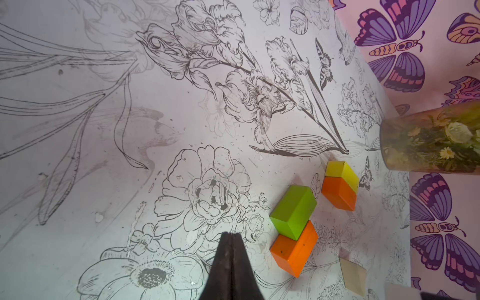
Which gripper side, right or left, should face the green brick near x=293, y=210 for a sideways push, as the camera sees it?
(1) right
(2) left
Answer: 1
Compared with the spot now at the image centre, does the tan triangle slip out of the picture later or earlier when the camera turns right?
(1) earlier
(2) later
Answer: 2
